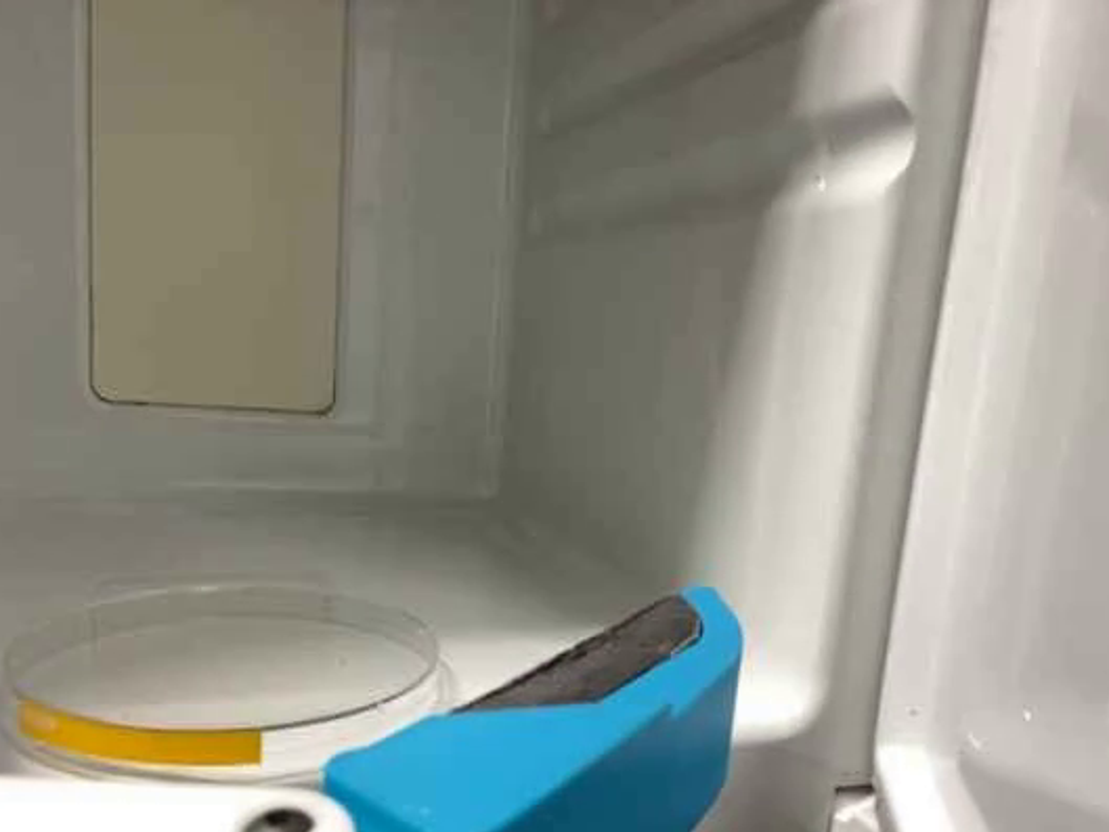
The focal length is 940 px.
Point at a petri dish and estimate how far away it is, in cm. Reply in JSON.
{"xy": [223, 682], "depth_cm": 21.8}
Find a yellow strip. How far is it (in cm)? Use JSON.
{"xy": [78, 734], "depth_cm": 17.9}
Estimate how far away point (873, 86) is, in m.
0.212
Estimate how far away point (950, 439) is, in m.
0.177
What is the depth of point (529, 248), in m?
0.430
